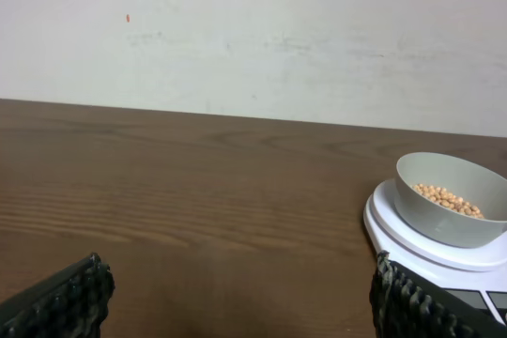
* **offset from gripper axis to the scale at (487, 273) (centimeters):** 23.1 right and 14.2 down
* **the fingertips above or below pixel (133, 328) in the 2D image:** above
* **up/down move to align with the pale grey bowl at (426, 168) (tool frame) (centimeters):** 8.4 down
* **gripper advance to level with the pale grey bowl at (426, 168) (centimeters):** 25.1
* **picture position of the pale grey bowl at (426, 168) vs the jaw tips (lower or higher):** higher
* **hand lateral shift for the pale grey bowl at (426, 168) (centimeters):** 21.4 right
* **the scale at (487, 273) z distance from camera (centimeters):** 28.6
